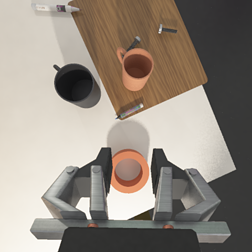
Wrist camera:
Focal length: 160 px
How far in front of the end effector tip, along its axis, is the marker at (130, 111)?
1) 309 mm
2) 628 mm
1) 309 mm

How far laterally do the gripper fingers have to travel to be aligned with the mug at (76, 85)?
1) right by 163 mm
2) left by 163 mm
2) left by 163 mm

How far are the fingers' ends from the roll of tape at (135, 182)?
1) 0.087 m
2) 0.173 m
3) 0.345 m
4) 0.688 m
3) 0.345 m

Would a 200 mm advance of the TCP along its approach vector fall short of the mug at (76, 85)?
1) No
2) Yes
2) Yes

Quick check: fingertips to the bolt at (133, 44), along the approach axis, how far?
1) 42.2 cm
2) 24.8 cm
1) 42.2 cm

